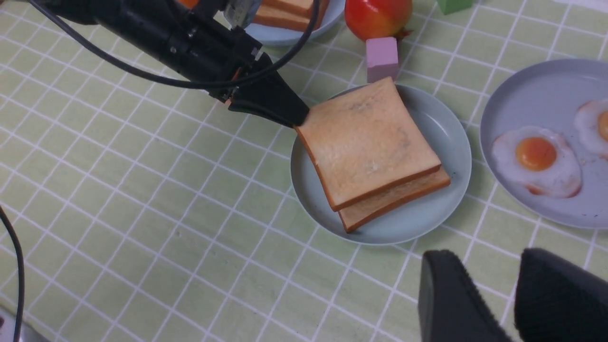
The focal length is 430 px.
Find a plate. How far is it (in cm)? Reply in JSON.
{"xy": [539, 98], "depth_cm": 46.1}
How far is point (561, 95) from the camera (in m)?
0.458
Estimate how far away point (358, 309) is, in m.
0.410
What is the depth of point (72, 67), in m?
0.608
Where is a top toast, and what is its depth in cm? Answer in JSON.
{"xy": [370, 151], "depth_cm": 42.7}
